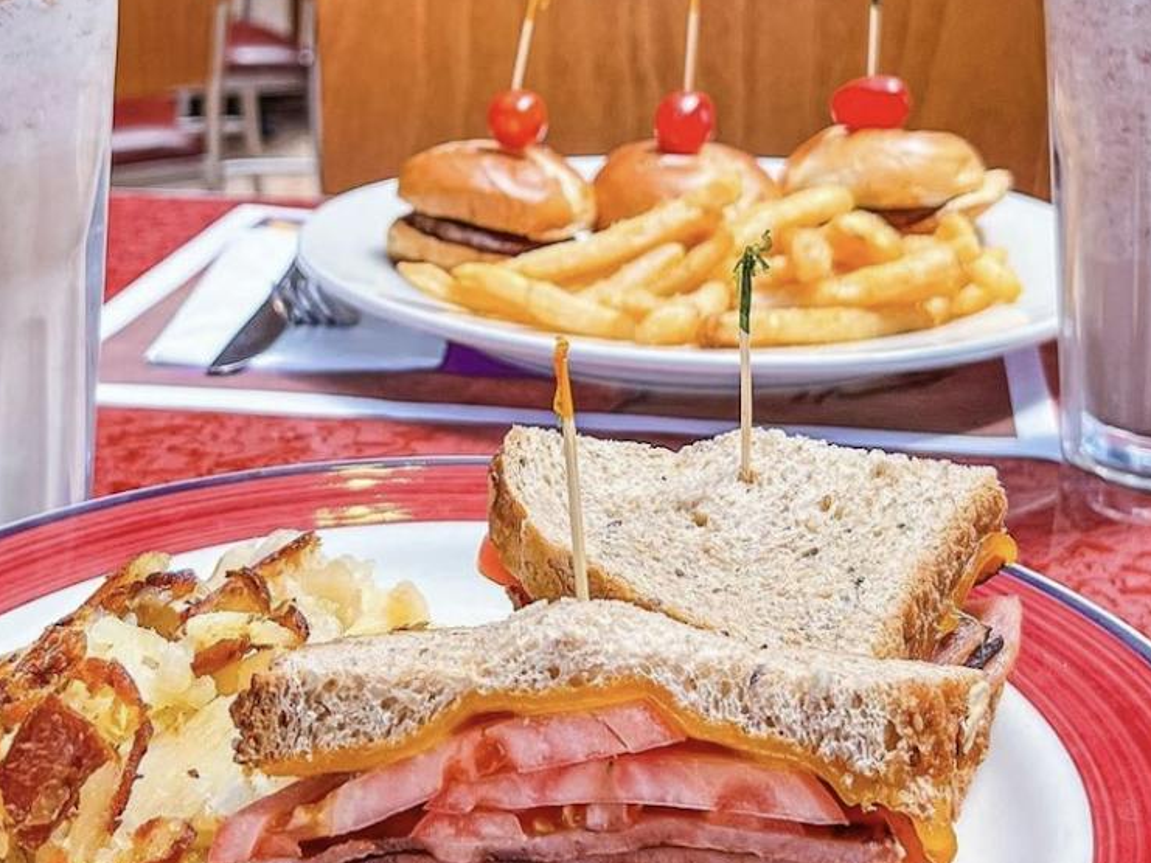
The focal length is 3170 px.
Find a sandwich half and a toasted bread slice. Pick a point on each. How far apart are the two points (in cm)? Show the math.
Sandwich half: pixel (592, 843), depth ≈ 56.1 cm
Toasted bread slice: pixel (626, 649), depth ≈ 55.9 cm
Gap across the image ≈ 3.5 cm
Depth gap = 56.1 - 55.9 = 0.2 cm
Straight-line distance = √(gap across the image² + depth gap²) = √(3.5² + 0.2²) = 3.5 cm
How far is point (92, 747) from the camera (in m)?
0.587
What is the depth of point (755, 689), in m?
0.556
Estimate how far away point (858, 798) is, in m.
0.550
